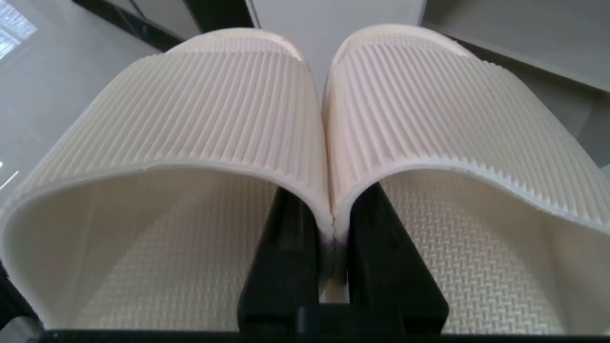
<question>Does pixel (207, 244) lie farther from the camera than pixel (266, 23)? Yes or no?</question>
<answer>No.</answer>
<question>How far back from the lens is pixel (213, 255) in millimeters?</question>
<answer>135</answer>
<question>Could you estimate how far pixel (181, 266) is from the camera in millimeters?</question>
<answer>131</answer>
